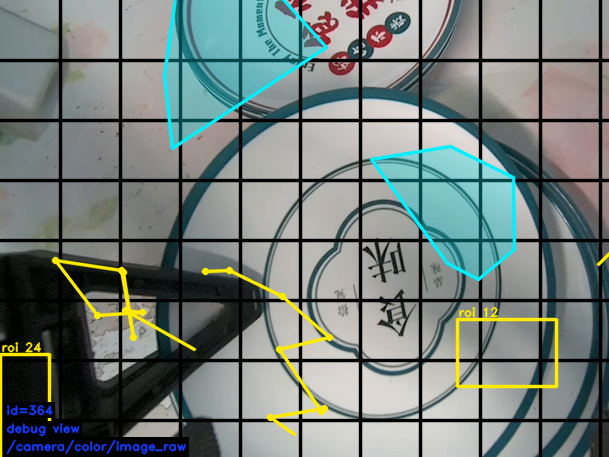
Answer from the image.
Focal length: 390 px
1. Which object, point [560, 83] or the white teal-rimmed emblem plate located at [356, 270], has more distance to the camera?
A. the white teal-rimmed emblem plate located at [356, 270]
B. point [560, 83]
B
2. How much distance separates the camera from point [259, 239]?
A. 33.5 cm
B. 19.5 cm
B
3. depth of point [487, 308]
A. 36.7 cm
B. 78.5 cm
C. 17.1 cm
C
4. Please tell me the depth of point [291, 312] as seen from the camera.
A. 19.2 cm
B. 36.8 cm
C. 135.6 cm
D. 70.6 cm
A
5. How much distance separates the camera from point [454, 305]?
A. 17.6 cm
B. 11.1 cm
A
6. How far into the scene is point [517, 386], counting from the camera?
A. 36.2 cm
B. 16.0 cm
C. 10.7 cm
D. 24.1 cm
B
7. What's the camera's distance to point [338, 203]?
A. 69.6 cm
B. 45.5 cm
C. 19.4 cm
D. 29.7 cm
C
